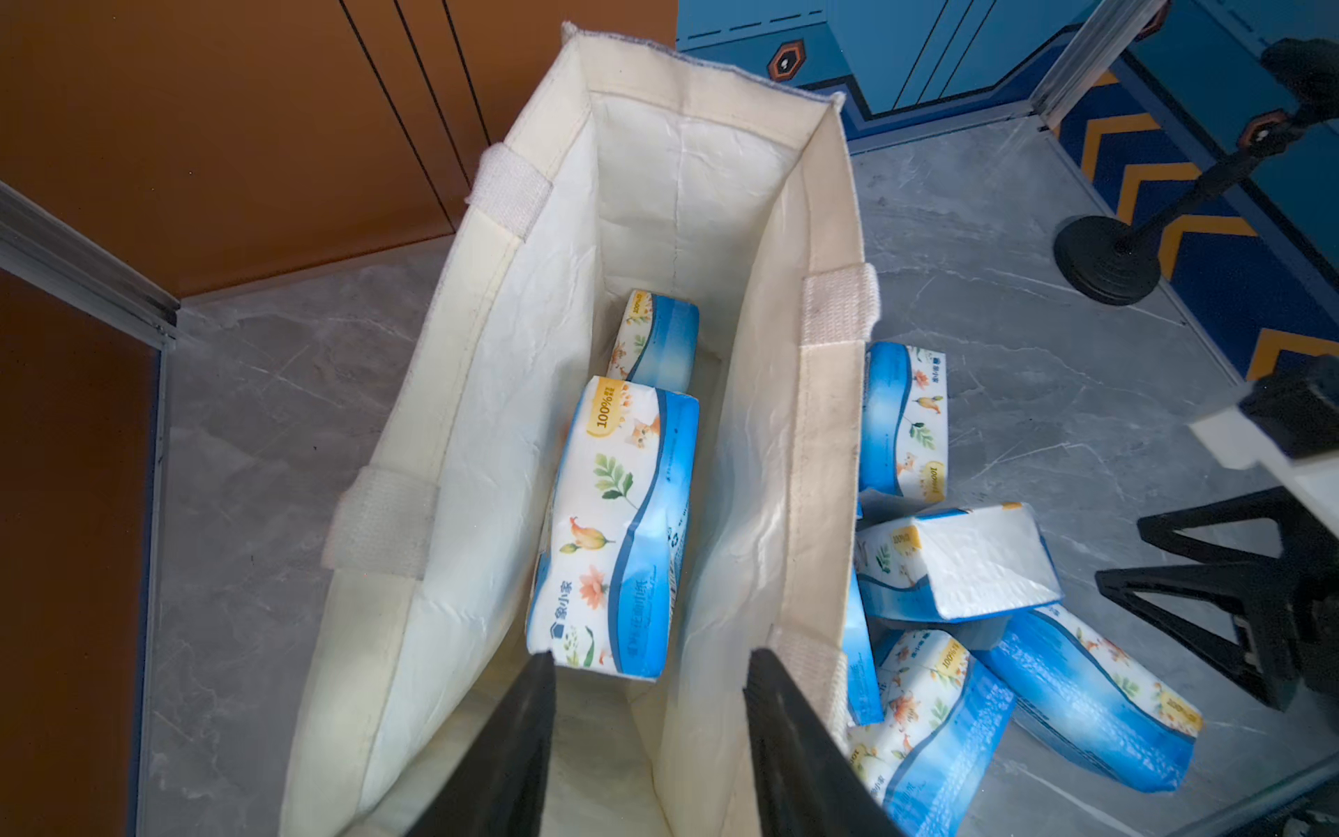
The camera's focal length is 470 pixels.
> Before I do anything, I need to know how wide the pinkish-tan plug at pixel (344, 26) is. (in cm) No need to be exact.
Pinkish-tan plug not found
> Ignore everything else; how wide is the tissues at pixel (616, 522), in cm? No need to be exact.
Around 7 cm
